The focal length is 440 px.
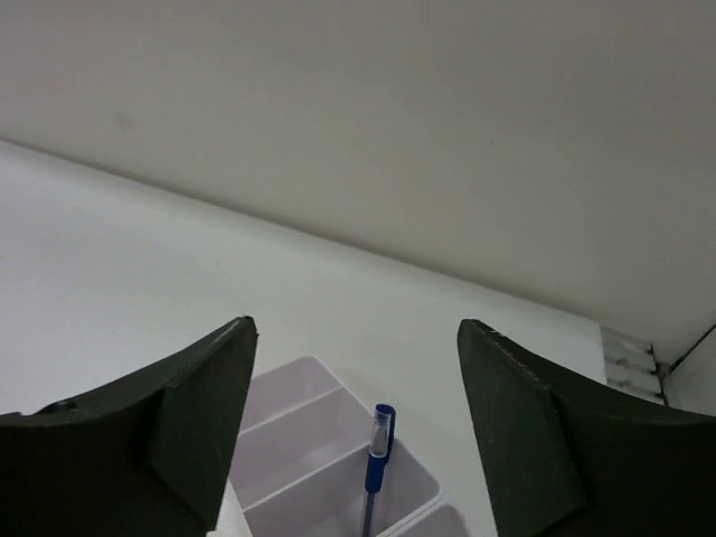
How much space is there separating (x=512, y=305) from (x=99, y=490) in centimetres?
49.2

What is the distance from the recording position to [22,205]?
0.526 m

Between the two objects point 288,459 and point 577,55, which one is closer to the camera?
point 288,459

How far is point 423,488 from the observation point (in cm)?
23.1

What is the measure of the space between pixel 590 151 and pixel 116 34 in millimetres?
481

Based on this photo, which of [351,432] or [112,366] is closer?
[351,432]

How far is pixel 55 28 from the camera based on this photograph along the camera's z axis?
47.0 centimetres

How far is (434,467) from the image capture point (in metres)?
0.362

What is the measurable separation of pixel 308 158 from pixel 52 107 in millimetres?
345

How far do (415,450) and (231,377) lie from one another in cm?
29.1

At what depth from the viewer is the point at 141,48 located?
1.495 feet

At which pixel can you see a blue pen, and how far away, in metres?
(376, 464), 0.247 metres

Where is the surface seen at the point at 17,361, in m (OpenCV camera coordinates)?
(-0.297, 0.084, 0.384)

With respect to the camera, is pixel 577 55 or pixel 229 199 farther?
pixel 229 199

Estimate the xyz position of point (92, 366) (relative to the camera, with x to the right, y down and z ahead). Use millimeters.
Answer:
(-233, 89, 389)

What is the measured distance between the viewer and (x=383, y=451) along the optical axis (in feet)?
0.813

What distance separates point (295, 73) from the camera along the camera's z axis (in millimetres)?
424

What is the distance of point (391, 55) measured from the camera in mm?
387

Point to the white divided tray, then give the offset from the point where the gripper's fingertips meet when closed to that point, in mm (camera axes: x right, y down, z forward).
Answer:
(319,446), offset (-24, 104, 155)
